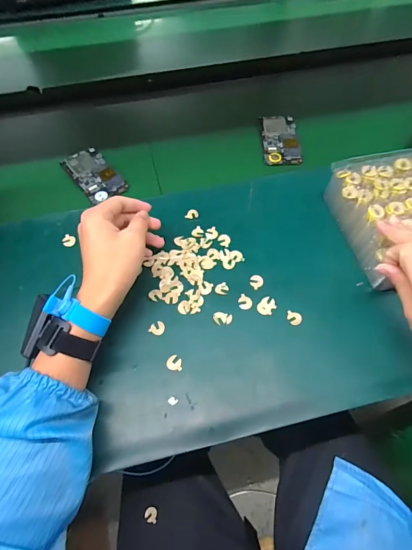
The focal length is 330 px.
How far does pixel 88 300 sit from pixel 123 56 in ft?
3.079

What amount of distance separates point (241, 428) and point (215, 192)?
350 millimetres

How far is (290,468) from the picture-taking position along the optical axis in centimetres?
55.1

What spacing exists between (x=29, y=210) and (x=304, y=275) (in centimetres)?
51.6

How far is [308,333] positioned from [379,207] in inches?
7.35

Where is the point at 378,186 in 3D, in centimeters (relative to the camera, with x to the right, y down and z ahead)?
(23.4, -12.1, 44.4)

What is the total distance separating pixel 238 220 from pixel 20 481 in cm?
39.8

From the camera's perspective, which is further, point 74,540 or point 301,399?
point 74,540

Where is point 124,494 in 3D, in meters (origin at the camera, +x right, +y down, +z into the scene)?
(-0.130, 0.351, 0.525)

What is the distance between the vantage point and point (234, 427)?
365 mm

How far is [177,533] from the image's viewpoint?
1.507 feet

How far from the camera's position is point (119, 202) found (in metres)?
0.404

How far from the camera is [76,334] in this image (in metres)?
0.334

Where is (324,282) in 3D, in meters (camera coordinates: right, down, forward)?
(0.163, 0.010, 0.450)

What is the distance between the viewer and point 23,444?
299mm

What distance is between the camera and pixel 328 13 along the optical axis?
0.925 m

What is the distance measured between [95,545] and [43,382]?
2.159 ft

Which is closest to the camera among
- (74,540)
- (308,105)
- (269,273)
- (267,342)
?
(267,342)

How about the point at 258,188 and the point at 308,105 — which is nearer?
the point at 258,188

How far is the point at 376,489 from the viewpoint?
1.601ft

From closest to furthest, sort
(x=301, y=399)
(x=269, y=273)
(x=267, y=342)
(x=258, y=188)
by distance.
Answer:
(x=301, y=399)
(x=267, y=342)
(x=269, y=273)
(x=258, y=188)

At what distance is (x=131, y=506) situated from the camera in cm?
50.3

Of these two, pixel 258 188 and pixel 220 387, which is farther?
pixel 258 188
